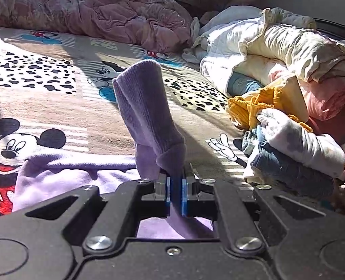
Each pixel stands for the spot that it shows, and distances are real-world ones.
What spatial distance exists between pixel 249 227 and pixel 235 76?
98.7 centimetres

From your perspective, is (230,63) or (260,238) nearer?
(260,238)

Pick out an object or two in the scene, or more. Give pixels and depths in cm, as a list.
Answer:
- bed (4, 69): 61.6 cm

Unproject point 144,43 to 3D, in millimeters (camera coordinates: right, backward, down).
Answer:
(-150, -1296, -520)

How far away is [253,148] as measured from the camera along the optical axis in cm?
64.0

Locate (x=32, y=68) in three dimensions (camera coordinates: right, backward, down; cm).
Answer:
(-44.4, -68.4, -21.4)

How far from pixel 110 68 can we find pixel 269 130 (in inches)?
23.94

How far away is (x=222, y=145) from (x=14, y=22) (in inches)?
44.19

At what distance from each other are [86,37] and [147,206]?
49.29 inches

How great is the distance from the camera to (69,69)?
0.75 m

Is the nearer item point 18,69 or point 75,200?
point 75,200

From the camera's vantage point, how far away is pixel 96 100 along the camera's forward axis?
0.64m

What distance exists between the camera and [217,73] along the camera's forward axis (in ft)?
3.50

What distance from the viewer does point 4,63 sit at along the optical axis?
2.135 feet

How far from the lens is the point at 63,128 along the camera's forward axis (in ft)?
1.60

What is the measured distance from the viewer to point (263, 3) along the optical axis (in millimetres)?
1615

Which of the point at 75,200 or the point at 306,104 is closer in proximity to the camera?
the point at 75,200

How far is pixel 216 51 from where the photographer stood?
3.779 feet
